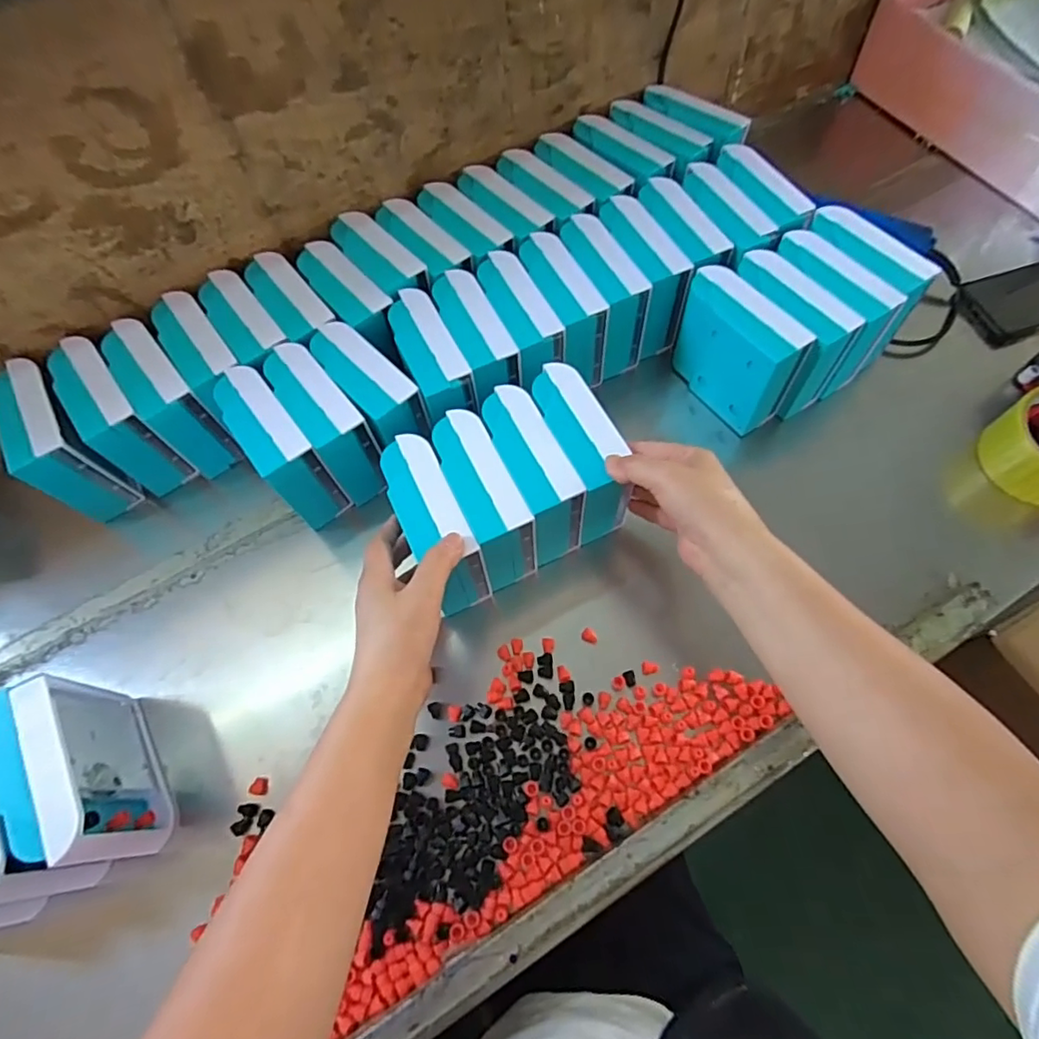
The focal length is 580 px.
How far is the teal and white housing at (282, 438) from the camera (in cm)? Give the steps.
Edges: (222, 375), (330, 523)
True size ≈ 16.0 cm
Apparent size = √((330 − 222)² + (523 − 375)²) = 183 px
Depth = focal length × true size / apparent size = 580 × 16.0 / 183 = 50.7 cm
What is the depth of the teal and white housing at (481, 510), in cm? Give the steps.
Edges: (453, 410), (522, 578)
True size ≈ 14.8 cm
Apparent size = √((522 − 453)² + (578 − 410)²) = 182 px
Depth = focal length × true size / apparent size = 580 × 14.8 / 182 = 47.2 cm
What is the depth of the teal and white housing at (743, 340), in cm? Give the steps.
Edges: (684, 306), (788, 389)
True size ≈ 12.1 cm
Apparent size = √((788 − 684)² + (389 − 306)²) = 133 px
Depth = focal length × true size / apparent size = 580 × 12.1 / 133 = 52.8 cm
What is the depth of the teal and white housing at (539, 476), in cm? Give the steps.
Edges: (503, 386), (566, 554)
True size ≈ 14.9 cm
Apparent size = √((566 − 503)² + (554 − 386)²) = 179 px
Depth = focal length × true size / apparent size = 580 × 14.9 / 179 = 48.3 cm
